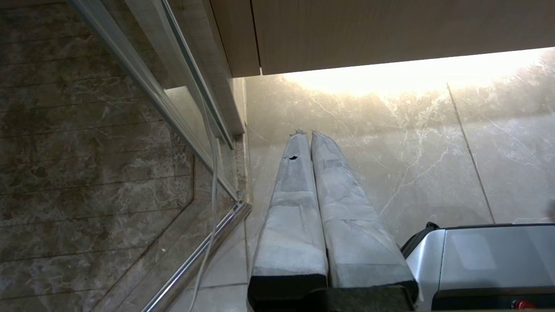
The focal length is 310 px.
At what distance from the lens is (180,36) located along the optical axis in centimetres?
37.9

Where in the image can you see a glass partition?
(135, 68)

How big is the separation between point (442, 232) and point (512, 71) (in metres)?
0.663

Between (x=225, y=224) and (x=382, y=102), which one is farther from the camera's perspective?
(x=382, y=102)

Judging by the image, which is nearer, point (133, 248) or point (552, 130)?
point (133, 248)

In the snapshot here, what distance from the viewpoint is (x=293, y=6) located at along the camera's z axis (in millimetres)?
466

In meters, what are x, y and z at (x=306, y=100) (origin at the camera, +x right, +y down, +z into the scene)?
(0.076, -0.152, 0.834)

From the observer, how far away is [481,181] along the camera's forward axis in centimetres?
73.6

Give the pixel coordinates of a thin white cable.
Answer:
(215,172)

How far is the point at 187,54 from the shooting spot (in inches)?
16.19

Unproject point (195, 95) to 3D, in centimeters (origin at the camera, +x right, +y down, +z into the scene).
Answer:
(-12.3, -8.9, 44.8)

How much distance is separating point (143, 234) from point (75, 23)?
0.602 meters

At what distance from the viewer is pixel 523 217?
700 millimetres

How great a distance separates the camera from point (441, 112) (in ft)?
2.649

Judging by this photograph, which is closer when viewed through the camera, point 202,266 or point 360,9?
point 360,9

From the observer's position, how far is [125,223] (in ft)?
2.288

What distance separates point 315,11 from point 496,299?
20.21 inches

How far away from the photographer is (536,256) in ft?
1.476

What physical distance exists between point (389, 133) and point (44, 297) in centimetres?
88.4
